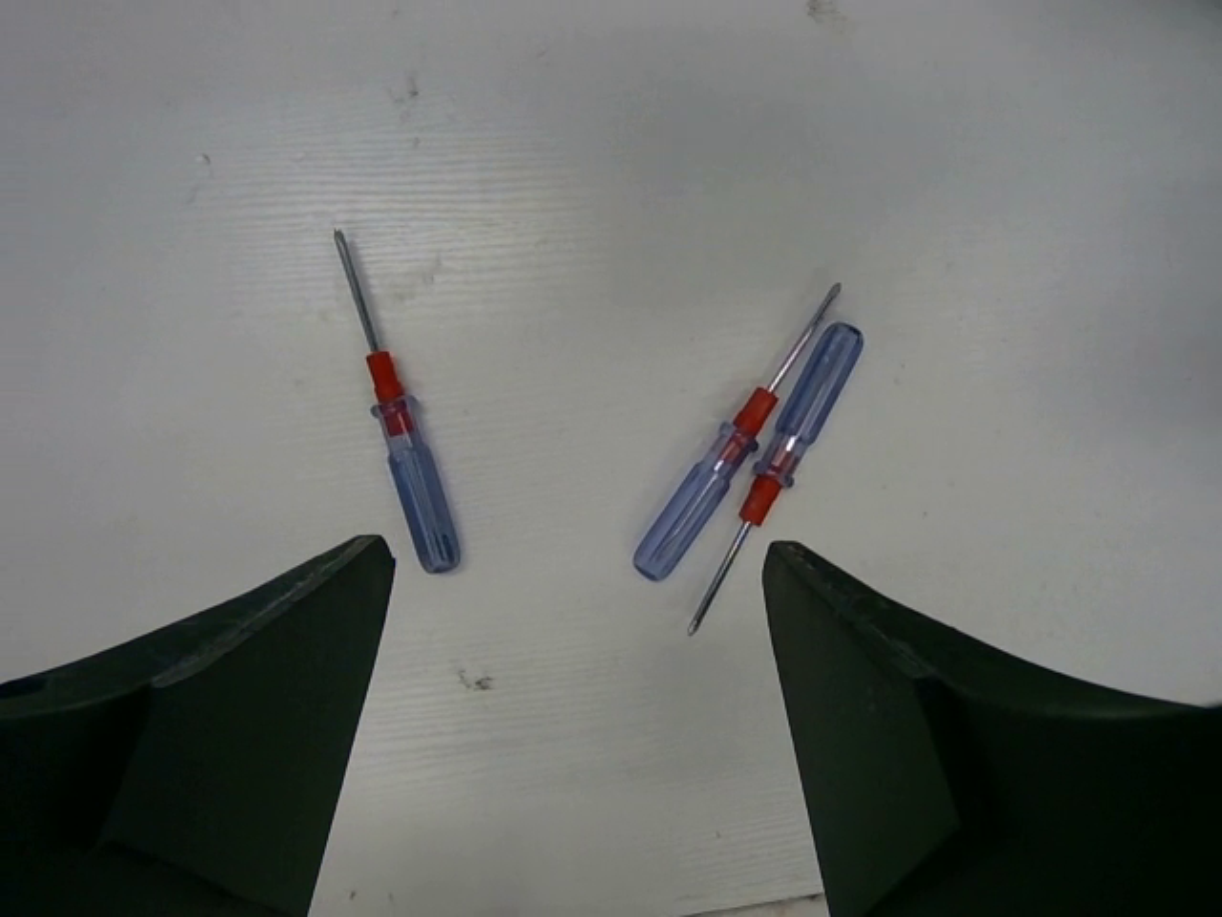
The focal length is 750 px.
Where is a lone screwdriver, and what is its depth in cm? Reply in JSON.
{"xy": [403, 449], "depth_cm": 32.9}
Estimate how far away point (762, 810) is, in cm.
37.5
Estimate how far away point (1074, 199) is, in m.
0.361
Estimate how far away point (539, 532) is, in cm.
35.1
